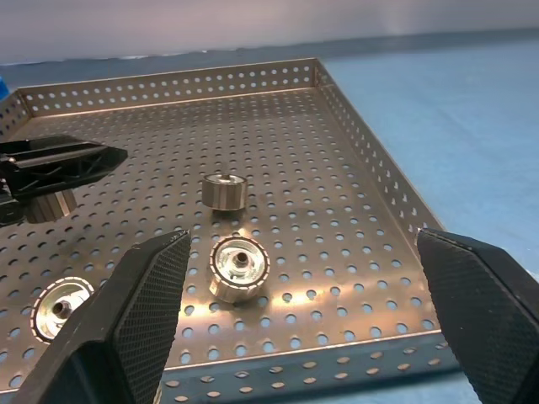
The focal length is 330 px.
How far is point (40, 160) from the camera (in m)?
0.207
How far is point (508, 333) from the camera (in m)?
0.065
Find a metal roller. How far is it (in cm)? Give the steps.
Position in the image: (223, 189)
Endpoints: (202, 191), (246, 191)
Span in pixels = 246 - 202 = 44 px
True span: about 3.3 cm
Depth = focal length * true span / span in pixels = 330 * 3.3 / 44 = 24.8 cm
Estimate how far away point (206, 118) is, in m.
0.405
